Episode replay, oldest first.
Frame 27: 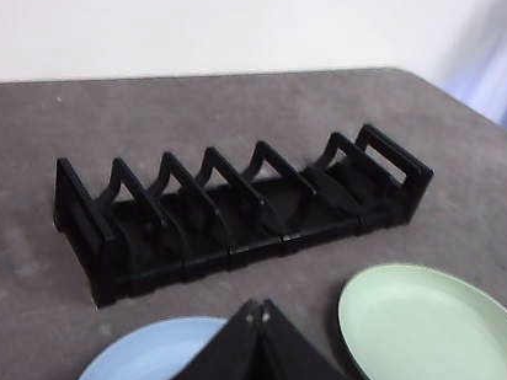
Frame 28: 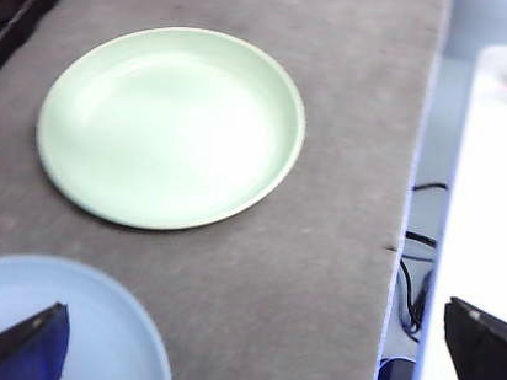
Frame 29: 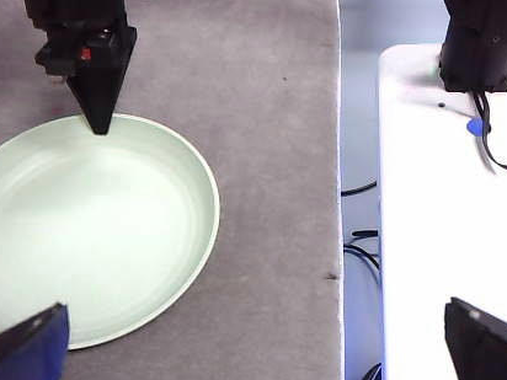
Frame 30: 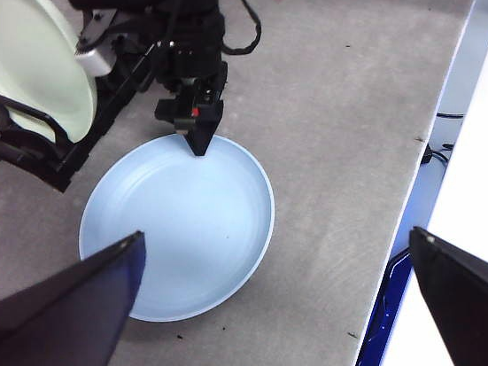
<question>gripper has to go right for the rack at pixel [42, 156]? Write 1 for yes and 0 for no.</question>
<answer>0</answer>
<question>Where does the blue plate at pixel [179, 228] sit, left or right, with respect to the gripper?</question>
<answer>Left</answer>
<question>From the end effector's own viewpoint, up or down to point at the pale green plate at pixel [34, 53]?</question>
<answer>Up</answer>
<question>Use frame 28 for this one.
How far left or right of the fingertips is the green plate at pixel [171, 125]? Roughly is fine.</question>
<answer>Left by 3 inches</answer>
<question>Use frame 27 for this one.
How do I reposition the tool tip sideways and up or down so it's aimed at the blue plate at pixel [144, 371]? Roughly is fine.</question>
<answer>Left by 3 inches / down by 8 inches</answer>
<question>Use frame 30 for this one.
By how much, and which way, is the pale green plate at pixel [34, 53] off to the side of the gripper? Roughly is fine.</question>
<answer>Left by 10 inches</answer>
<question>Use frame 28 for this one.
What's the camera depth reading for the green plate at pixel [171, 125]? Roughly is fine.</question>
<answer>18 inches</answer>
